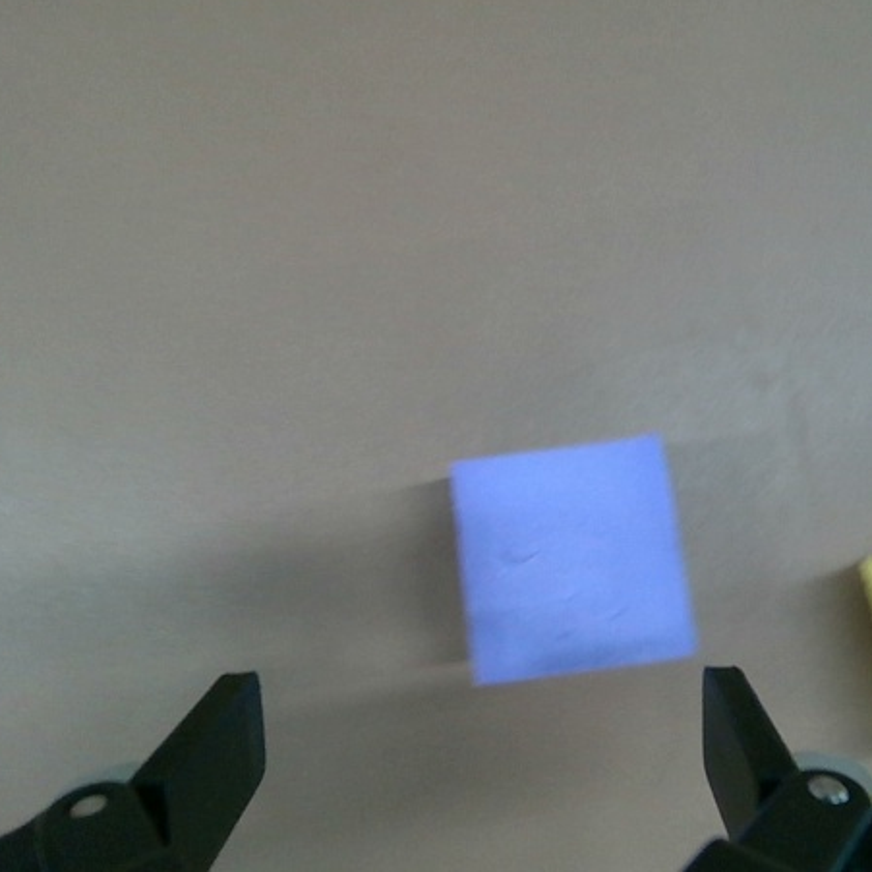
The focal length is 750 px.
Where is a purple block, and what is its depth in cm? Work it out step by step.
Position in the image: (569, 532)
Opposite edges: (556, 449), (586, 670)
Span in the image = √((586 − 556)² + (670 − 449)²) = 223 px
Physical span ≈ 5.9 cm
Distance from the camera = focal length × physical span ÷ span in the image = 750 × 5.9 ÷ 223 = 19.8 cm
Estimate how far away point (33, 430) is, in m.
0.269
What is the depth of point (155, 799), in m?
0.112
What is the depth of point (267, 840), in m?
0.250
